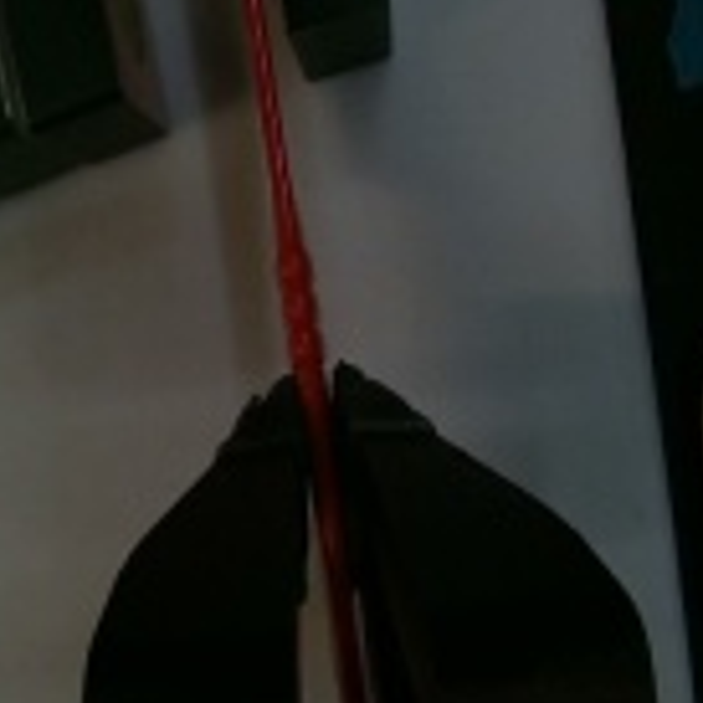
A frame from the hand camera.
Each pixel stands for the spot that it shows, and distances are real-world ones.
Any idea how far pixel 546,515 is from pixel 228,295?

11.9 cm

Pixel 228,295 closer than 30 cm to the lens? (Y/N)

Y

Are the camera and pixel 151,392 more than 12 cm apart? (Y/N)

Y

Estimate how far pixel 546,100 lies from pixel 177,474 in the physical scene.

11.1 cm

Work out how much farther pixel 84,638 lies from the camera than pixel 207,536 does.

11.1 cm

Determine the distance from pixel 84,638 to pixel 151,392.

5.0 cm

